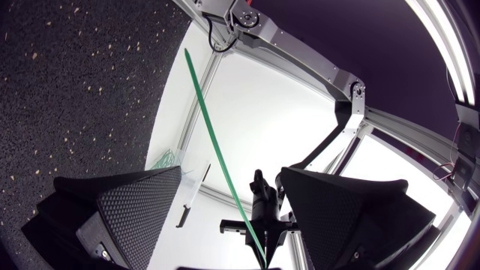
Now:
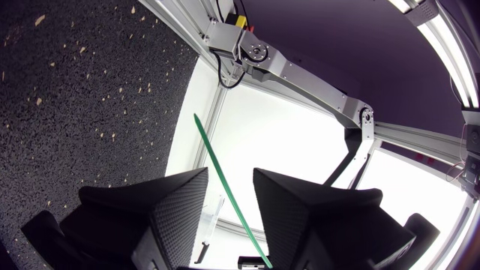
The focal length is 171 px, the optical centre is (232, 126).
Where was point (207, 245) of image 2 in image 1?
[188, 208]
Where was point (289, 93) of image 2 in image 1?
[283, 65]
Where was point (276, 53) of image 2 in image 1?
[267, 21]
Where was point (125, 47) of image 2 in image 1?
[116, 8]
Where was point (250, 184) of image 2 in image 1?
[237, 153]
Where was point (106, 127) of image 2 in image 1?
[94, 80]
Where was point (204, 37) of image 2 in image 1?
[197, 1]
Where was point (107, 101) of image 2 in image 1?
[96, 56]
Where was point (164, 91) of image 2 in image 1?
[153, 50]
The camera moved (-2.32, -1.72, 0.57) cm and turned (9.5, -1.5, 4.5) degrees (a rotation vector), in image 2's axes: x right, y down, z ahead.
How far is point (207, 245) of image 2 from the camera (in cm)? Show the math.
Same point in image 1: (188, 208)
Lens distortion: too large to triangulate
Depth ≈ 38.3 cm
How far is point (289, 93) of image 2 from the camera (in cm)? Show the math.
Same point in image 1: (283, 65)
Lens distortion: too large to triangulate
Depth ≈ 67.7 cm
